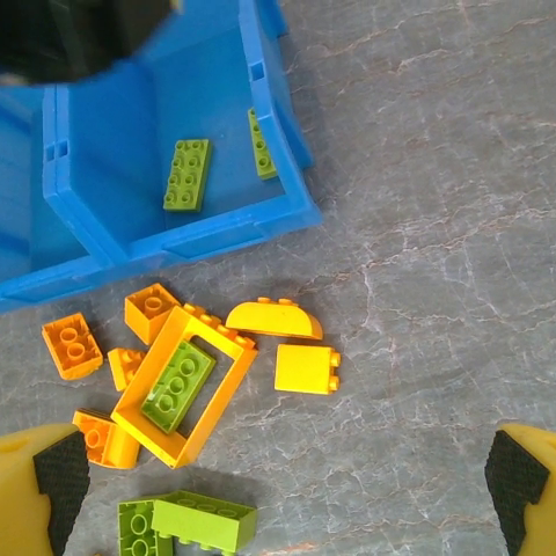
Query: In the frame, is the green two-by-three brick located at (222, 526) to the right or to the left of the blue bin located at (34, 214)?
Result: right
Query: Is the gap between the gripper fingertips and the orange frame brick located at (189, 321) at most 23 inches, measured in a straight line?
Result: Yes
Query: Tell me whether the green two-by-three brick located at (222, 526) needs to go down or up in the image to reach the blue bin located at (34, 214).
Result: up
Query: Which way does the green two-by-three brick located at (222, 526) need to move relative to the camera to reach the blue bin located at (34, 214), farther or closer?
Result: farther
